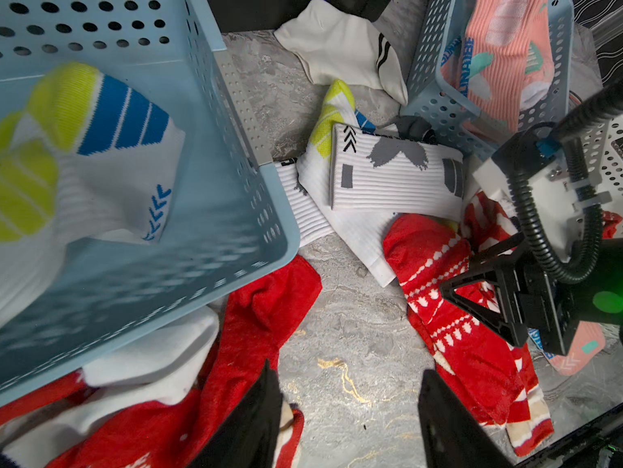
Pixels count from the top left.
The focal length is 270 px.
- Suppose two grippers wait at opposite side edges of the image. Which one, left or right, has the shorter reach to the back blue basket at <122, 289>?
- left
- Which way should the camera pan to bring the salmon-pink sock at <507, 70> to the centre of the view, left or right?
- right
